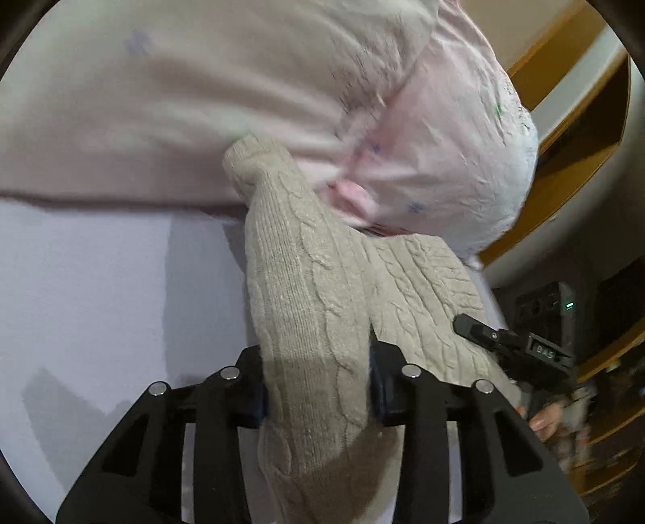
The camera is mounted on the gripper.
viewer distance to the spot at pixel (x=386, y=132): 10.1 inches.
Euclidean the spot at pixel (x=284, y=300)–the spot at pixel (x=485, y=90): 13.7 inches.
pink pillow position in the image: (x=443, y=161)
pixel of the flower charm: Can't see any flower charm.
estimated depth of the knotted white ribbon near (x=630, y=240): Knotted white ribbon not visible.
